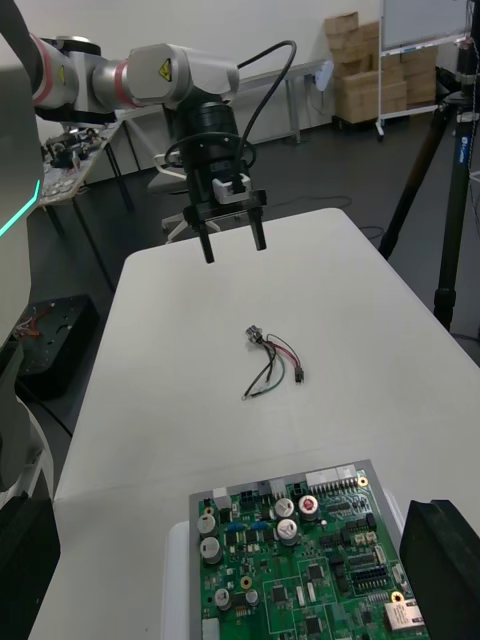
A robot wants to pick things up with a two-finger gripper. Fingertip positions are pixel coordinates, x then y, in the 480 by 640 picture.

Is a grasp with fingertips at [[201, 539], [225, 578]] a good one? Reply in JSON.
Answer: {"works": false, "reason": "blocked"}

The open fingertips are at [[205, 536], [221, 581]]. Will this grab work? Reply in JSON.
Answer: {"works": false, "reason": "blocked"}

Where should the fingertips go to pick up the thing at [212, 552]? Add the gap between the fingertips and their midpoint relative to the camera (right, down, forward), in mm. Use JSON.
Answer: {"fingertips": [[184, 555], [242, 551]], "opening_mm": 55, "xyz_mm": [-20, 211, 354]}

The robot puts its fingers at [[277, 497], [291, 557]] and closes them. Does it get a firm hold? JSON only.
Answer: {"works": true}

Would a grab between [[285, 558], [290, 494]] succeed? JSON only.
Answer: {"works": true}

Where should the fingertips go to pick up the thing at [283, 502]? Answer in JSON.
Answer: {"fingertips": [[274, 492], [302, 561]]}

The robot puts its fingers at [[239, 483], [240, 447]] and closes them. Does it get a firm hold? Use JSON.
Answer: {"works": false, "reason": "misses"}

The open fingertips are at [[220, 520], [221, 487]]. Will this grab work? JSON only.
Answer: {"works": true}

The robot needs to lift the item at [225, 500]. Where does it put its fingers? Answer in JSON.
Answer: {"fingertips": [[202, 506], [245, 498]]}

